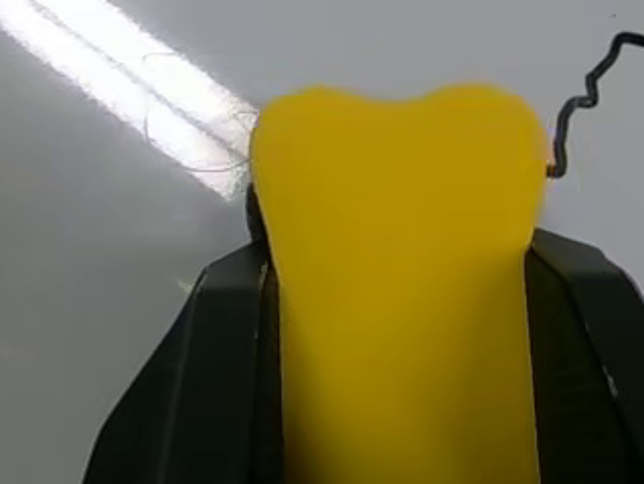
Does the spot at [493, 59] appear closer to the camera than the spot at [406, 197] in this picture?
no
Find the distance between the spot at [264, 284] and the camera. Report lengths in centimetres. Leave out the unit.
8.5
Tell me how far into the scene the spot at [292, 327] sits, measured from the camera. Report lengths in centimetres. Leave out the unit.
8.7
